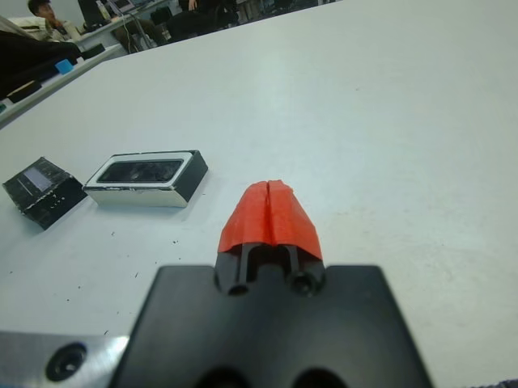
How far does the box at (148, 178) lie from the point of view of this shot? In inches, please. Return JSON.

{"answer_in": 7.9}

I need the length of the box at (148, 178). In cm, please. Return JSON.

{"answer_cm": 10.4}

